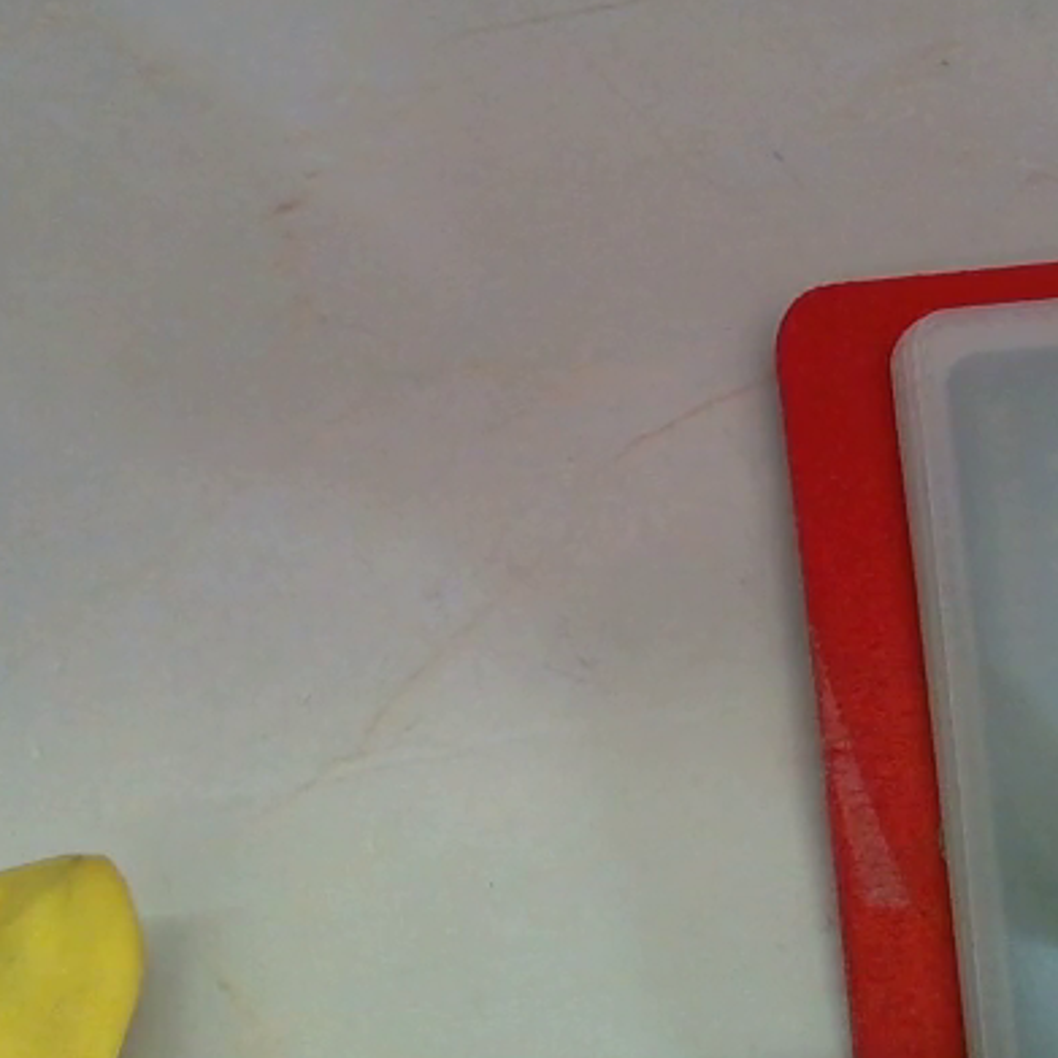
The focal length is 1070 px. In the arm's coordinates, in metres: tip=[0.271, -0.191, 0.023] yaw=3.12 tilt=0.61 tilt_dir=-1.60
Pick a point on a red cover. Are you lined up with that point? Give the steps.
Red cover: pixel (842, 331)
Spot straight below the gripper: (654, 888)
Error right in the image ≈ 0.020 m
Error up in the image ≈ 0.055 m
Image right, in the arm's axes = (cos(yaw), sin(yaw)) = (cos(3.12), sin(3.12)) = (-1.000, 0.022)
Image up, in the arm's axes = (-sin(yaw), cos(yaw)) = (-0.022, -1.000)
Move = error right × image right + error up × image up = 0.020 × (-1.000, 0.022) + 0.055 × (-0.022, -1.000) = (-0.021, -0.055) m
Goal = tip + move = (0.271, -0.191) + (-0.021, -0.055) = (0.250, -0.246) m
Distance to move = √((-0.021)² + (-0.055)²) = 0.059 m
Lined up (within 0.02 m)? 0.059 ≥ 0.02, so no
